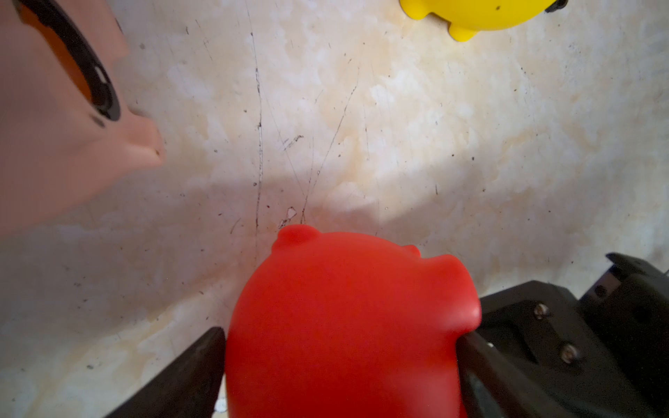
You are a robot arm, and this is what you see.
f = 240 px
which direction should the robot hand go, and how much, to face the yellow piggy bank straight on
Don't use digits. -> right nine centimetres / up thirteen centimetres
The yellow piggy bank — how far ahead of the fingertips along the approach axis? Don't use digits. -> fourteen centimetres
